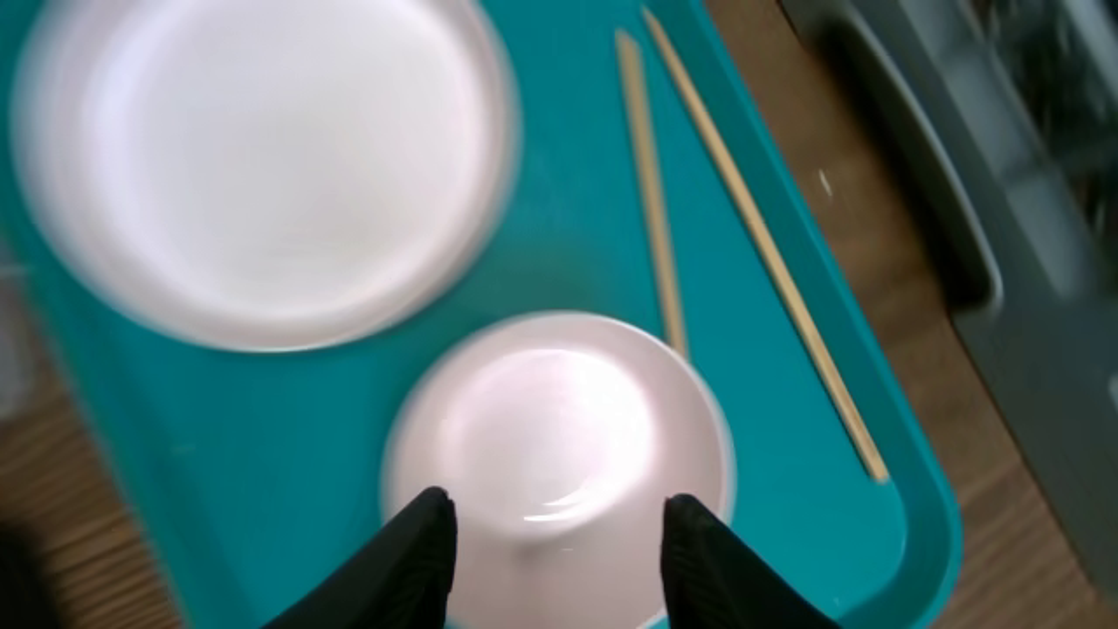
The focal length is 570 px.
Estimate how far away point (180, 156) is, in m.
0.24
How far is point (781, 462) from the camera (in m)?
0.26
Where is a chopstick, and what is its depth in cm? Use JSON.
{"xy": [631, 63], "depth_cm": 26.1}
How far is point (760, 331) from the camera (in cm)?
26.0
